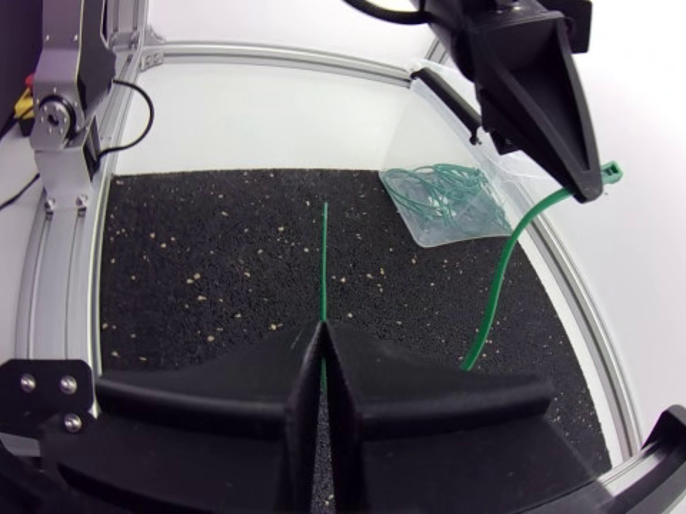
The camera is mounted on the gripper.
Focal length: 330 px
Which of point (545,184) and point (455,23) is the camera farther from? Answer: point (545,184)
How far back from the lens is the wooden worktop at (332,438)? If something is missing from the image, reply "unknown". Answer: unknown
